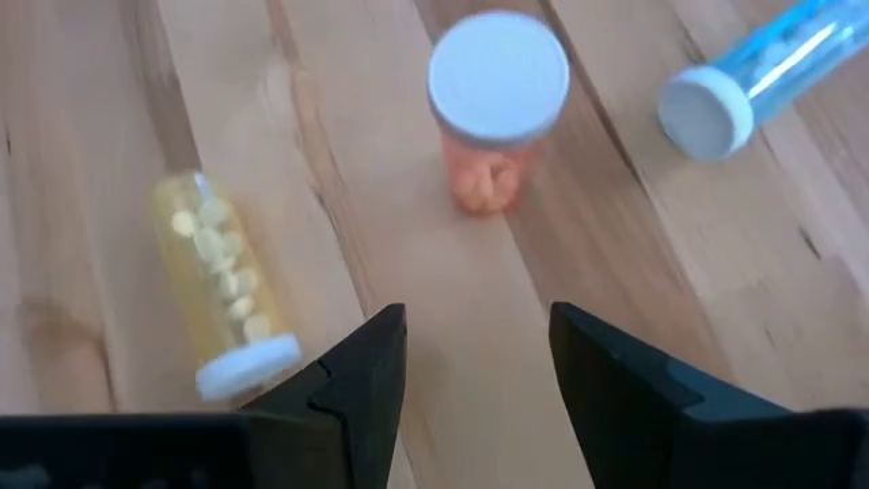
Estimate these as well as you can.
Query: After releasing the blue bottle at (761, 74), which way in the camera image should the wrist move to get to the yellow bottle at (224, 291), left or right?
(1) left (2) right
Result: (1)
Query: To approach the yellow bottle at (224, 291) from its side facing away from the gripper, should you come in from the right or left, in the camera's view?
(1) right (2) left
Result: (2)
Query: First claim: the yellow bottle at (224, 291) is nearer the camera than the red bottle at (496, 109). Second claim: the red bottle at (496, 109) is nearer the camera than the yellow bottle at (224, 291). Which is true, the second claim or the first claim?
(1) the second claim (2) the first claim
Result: (1)
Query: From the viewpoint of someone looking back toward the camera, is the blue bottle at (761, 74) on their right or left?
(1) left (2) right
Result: (1)
